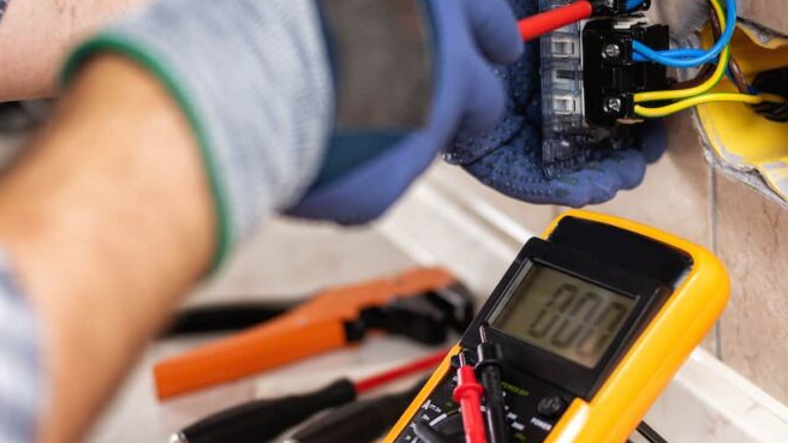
How far away from the viewer does the electrical outlet module at (595, 41) sit in centimeters? Round it. Format: JSON
Answer: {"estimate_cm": 77}
Determine the additional camera distance of the tool on countertop at (322, 327) over the blue work glove at (321, 71). Give it in centimeters. Round it. Format: JSON
Answer: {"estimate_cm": 36}
What's the camera depth reading for the blue electrical wire at (691, 52) in centimeters? Round it. Format: JSON
Answer: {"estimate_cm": 75}
which is nearer, the surface at (770, 367) or the surface at (279, 102)
Format: JSON
Answer: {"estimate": "surface at (279, 102)"}
